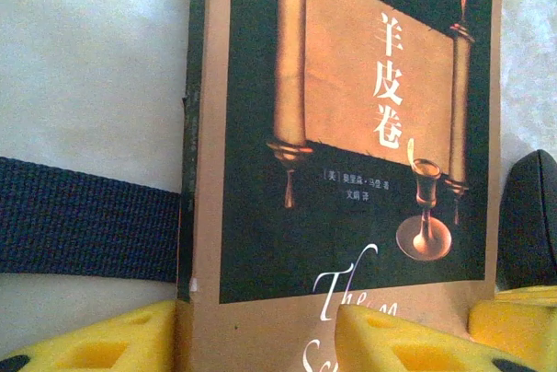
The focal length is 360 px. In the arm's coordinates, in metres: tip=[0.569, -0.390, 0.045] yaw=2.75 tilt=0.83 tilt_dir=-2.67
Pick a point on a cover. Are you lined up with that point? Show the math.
Cover: pixel (254, 334)
Going straight down, the gripper lands at: (259, 321)
Offset right in the picture ≈ -0.002 m
Offset up in the picture ≈ -0.002 m
Picture right, in the arm's axes = (cos(yaw), sin(yaw)) = (cos(2.75), sin(2.75)) = (-0.924, 0.382)
Picture up, in the arm's axes = (-sin(yaw), cos(yaw)) = (-0.382, -0.924)
Move = offset right × picture right + offset up × picture up = -0.002 × (-0.924, 0.382) + (-0.002) × (-0.382, -0.924) = (0.003, 0.001) m
Target = tip + move = (0.569, -0.390) + (0.003, 0.001) = (0.572, -0.389) m
Length of the move = √(0.003² + 0.001²) = 0.003 m
Lined up (within 0.02 m)? 0.003 < 0.02, so yes
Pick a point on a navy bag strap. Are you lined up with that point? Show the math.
Navy bag strap: pixel (69, 214)
Going straight down, the gripper lands at: (259, 321)
Offset right in the picture ≈ -0.045 m
Offset up in the picture ≈ 0.027 m
Picture right, in the arm's axes = (cos(yaw), sin(yaw)) = (cos(2.75), sin(2.75)) = (-0.924, 0.382)
Picture up, in the arm's axes = (-sin(yaw), cos(yaw)) = (-0.382, -0.924)
Move = offset right × picture right + offset up × picture up = -0.045 × (-0.924, 0.382) + 0.027 × (-0.382, -0.924) = (0.031, -0.042) m
Target = tip + move = (0.569, -0.390) + (0.031, -0.042) = (0.600, -0.432) m
Length of the move = √(0.031² + (-0.042)²) = 0.052 m
Lined up (within 0.02 m)? 0.052 ≥ 0.02, so no
